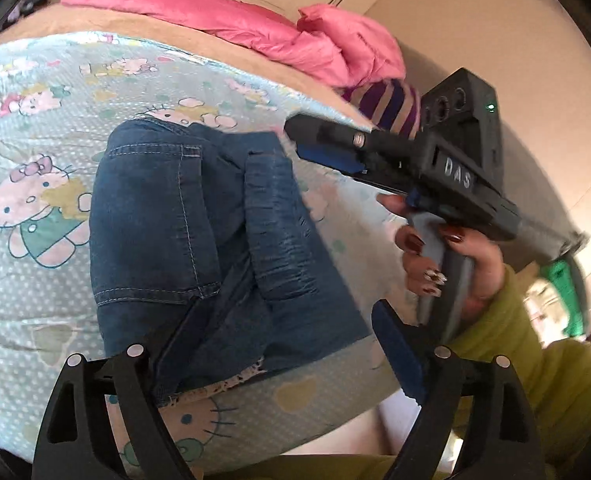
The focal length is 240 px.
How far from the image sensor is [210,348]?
0.109 meters

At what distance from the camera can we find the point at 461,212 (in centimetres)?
11.5

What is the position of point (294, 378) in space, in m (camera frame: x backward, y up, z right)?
(-0.150, -0.099, 0.000)

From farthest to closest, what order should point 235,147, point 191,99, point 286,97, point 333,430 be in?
point 286,97
point 191,99
point 235,147
point 333,430

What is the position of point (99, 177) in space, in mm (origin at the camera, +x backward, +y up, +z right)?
(-107, 38, -120)

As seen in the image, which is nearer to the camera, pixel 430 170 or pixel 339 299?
pixel 430 170

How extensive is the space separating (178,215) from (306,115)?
0.087 metres

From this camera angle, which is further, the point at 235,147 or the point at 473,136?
the point at 235,147

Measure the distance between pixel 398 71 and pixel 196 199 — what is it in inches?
51.64

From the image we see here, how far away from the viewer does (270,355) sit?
0.130 meters

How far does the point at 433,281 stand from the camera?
0.155 m

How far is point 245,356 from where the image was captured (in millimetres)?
118

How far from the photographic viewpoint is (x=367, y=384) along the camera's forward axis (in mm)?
181

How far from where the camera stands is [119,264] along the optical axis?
9.7cm

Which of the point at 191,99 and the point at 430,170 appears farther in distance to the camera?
the point at 191,99

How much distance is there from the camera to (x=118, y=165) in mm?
110

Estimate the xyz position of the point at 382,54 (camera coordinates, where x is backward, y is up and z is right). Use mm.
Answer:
(-816, 862, 413)

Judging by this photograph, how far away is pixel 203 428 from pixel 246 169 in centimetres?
17.1

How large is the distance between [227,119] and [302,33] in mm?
666

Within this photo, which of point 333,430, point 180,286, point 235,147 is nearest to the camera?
point 180,286

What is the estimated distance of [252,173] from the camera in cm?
15.7

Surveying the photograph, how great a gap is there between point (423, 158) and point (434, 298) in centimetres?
12.1

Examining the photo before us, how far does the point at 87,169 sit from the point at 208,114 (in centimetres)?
17.6
